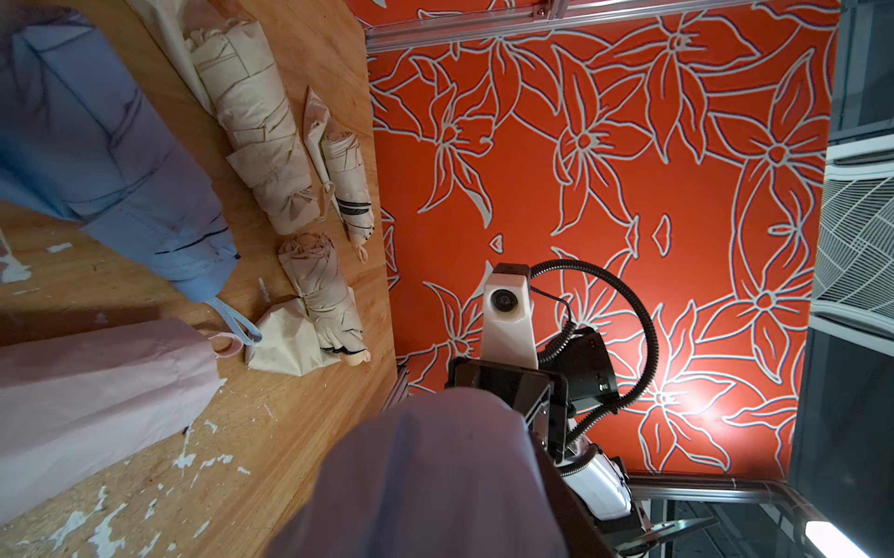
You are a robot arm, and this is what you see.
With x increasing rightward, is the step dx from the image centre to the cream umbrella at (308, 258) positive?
no
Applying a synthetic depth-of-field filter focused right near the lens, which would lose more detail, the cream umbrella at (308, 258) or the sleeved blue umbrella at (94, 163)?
the cream umbrella
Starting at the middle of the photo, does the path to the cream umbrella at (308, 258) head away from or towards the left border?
towards
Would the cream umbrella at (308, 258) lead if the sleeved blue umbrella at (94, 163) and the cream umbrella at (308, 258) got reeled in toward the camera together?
no
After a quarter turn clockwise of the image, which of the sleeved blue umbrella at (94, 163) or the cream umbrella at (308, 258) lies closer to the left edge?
the cream umbrella
